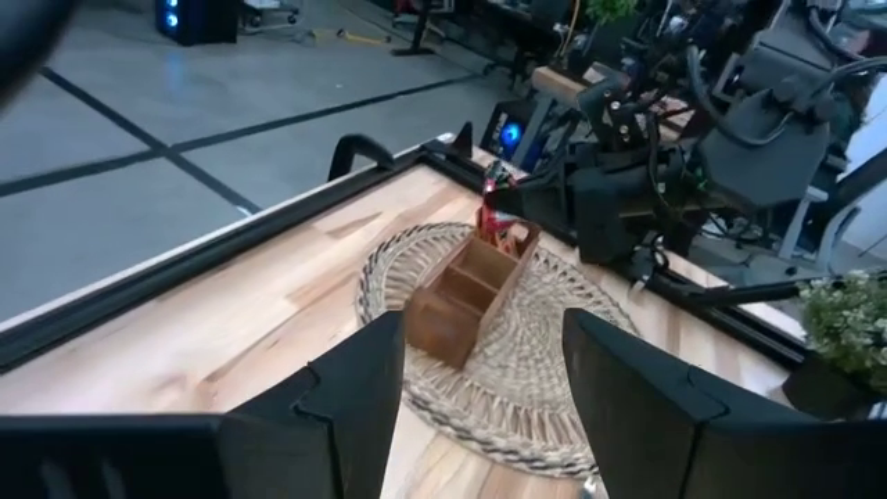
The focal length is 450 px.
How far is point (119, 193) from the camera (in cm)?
169.8
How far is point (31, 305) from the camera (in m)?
1.24
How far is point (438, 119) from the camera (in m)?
3.54
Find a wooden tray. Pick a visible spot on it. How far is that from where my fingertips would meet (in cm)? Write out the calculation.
Where the fingertips would meet: pixel (488, 332), depth ~ 11.0 cm
Wooden tray: pixel (453, 305), depth ~ 43.2 cm
Forward = object depth - fingertip depth = 43.2 - 11.0 = 32.2 cm
Right of the fingertips ~ -0.3 cm
Down from the fingertips ~ 3.1 cm
Straight-line distance = sqrt(forward**2 + right**2 + down**2) = sqrt(32.2**2 + (-0.3)**2 + 3.1**2) = 32.4 cm
